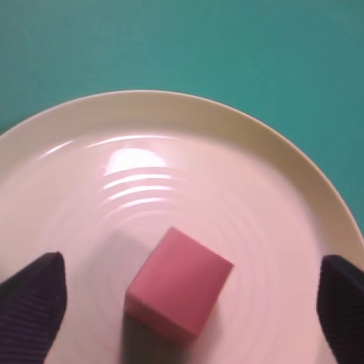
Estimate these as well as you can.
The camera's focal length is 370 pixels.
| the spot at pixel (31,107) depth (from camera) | 21.1 cm |
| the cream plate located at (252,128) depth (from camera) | 20.1 cm |
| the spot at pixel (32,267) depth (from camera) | 10.1 cm |
